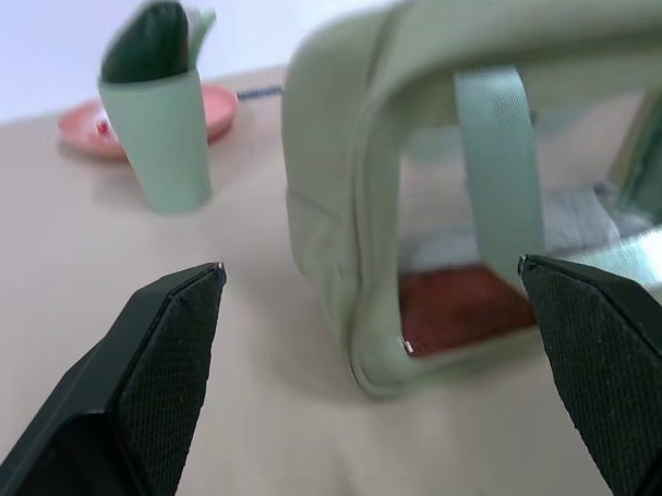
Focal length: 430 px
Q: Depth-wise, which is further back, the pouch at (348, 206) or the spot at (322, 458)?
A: the spot at (322, 458)
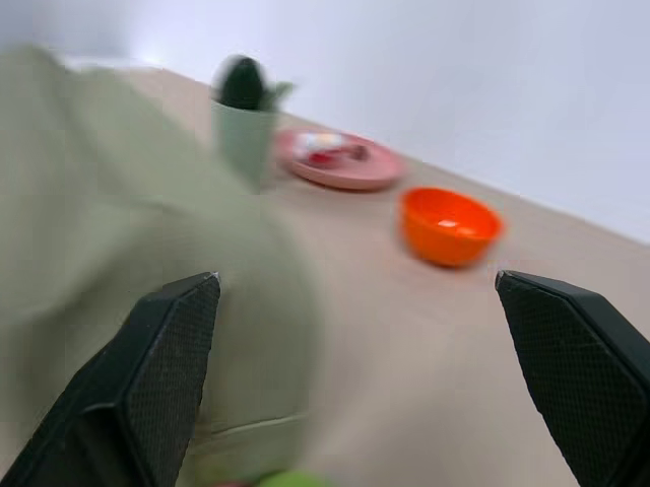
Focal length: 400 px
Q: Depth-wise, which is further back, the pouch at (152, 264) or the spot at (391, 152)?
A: the spot at (391, 152)
